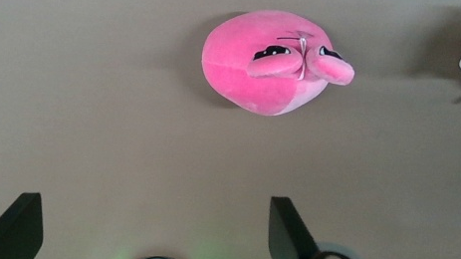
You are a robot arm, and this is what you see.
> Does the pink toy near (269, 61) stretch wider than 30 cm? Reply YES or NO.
NO
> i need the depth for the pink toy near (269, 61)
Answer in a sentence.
The camera's distance to the pink toy near (269, 61) comes out to 43.6 cm.
